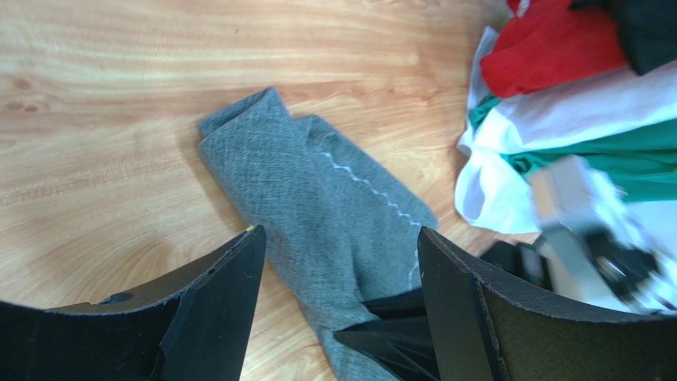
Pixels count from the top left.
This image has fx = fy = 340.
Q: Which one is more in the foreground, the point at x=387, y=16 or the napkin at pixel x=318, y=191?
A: The napkin at pixel x=318, y=191.
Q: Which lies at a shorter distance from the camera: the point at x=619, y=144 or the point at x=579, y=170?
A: The point at x=579, y=170.
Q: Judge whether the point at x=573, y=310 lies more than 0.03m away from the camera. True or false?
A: True.
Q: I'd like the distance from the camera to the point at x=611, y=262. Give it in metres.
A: 0.123m.
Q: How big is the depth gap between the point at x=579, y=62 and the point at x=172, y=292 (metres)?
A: 0.289m.
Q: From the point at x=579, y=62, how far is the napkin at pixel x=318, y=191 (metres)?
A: 0.335m.
